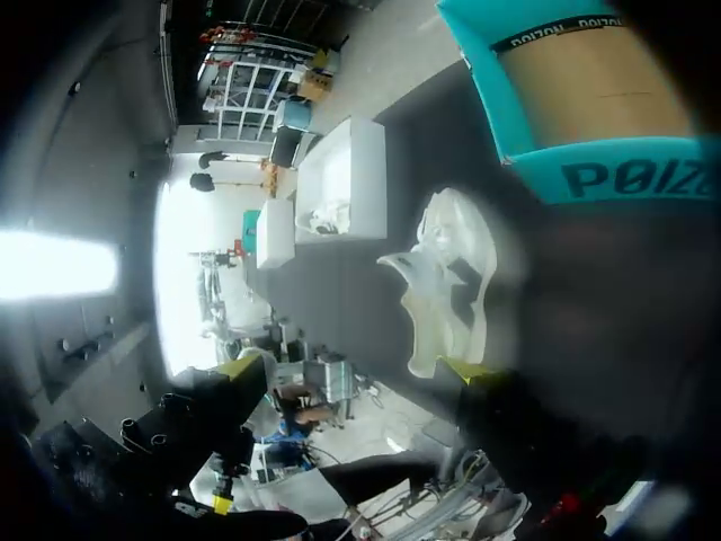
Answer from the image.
the shoe at pixel 451,283 depth (from camera)	1.0 feet
front-most of the surface at 290,410, the surface at 328,86	the surface at 290,410
dist the shoe at pixel 451,283 to the surface at 328,86	10.8 feet
the surface at 203,118 depth value	11.2 feet
the surface at 518,158 depth from viewpoint	0.5 feet
the surface at 170,193 z distance from camera	10.9 feet
